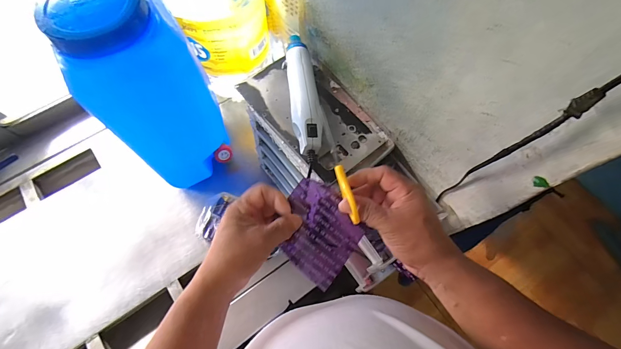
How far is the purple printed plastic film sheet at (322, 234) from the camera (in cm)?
36.6
